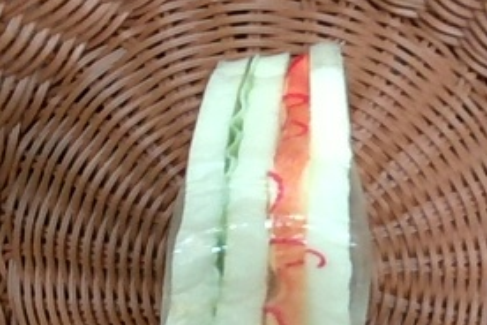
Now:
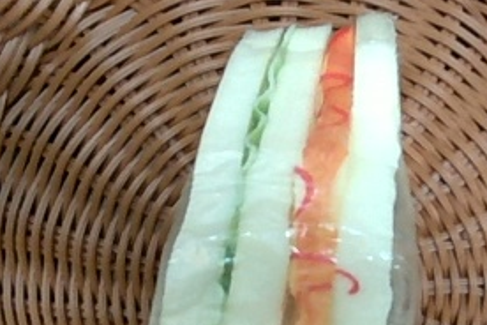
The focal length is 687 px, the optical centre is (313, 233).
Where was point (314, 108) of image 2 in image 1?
[280, 123]
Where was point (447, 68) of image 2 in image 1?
[388, 83]
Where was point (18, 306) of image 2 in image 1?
[38, 304]
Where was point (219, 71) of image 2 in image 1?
[198, 96]
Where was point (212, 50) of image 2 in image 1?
[191, 78]
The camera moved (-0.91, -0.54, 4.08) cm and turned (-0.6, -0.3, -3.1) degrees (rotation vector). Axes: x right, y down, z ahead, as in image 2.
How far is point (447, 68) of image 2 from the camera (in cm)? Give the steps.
Match in image 1: (388, 83)
Lens distortion: small
With the camera's turn undone = (388, 83) rotated by (0.6, 0.3, 3.1) degrees = (400, 80)
Shift in x = 400 − 447 = -47 px
Pixels from centre = 400 − 313 = 87 px
Depth = (focal length × move right − pixels from centre × move ahead) / shift = (687 × (-0.91) − 87 × 4.08) / (-47) = (-625.17 − 354.96) / (-47) = -980.13 / (-47) = 20.9 cm
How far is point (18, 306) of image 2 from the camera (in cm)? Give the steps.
Match in image 1: (38, 304)
Lens distortion: small
With the camera's turn undone = (38, 304) rotated by (0.6, 0.3, 3.1) degrees = (39, 282)
Shift in y = 282 − 306 = -24 px
Pixels from centre = 282 − 233 = 49 px
Depth = (focal length × move down − pixels from centre × move ahead) / shift = (687 × (-0.54) − 49 × 4.08) / (-24) = (-370.98 − 199.92) / (-24) = -570.9 / (-24) = 23.8 cm
